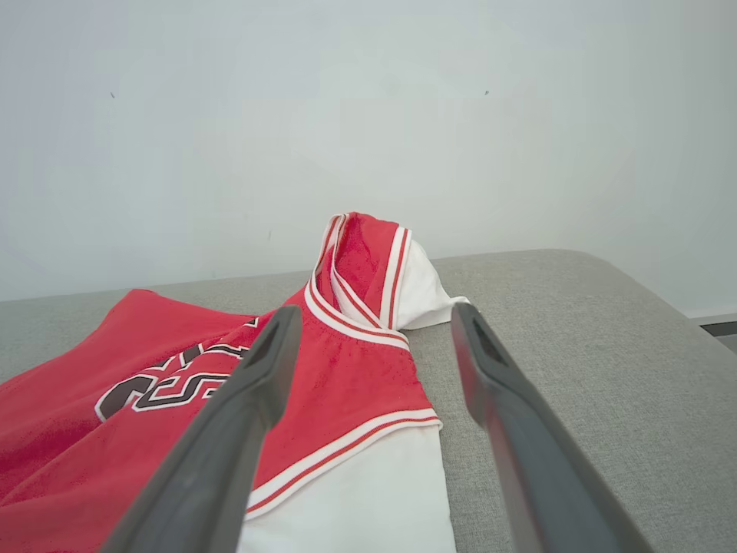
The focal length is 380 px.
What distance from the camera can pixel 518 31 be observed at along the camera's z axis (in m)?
0.57

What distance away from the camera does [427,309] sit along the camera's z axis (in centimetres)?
34.8

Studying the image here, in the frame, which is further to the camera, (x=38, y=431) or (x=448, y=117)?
(x=448, y=117)

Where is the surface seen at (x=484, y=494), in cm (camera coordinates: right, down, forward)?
(7.2, 13.6, 22.1)

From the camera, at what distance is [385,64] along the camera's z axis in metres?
0.59

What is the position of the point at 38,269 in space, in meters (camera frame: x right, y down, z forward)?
(-0.606, -0.013, 0.713)

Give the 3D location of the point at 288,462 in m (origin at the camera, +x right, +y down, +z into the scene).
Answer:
(-0.052, 0.120, 0.237)

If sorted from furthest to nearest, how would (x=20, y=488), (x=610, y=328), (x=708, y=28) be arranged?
1. (x=708, y=28)
2. (x=610, y=328)
3. (x=20, y=488)

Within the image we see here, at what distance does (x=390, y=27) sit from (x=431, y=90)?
0.10 meters

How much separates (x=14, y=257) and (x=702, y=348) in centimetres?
103.0

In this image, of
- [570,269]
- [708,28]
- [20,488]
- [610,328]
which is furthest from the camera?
[708,28]

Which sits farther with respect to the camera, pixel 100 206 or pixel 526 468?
pixel 100 206

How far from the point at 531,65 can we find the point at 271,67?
15.59 inches

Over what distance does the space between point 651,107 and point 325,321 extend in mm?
663

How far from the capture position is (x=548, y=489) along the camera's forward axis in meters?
0.06

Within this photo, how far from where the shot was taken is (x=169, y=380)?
0.28 metres

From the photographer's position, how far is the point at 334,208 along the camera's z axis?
675 millimetres

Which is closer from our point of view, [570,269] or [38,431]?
[38,431]

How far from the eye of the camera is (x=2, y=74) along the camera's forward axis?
58.7 cm

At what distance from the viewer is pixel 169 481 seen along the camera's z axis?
0.201 ft

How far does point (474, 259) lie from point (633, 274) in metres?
0.45

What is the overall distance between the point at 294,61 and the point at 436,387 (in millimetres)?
527

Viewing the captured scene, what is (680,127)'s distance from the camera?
62.2 cm
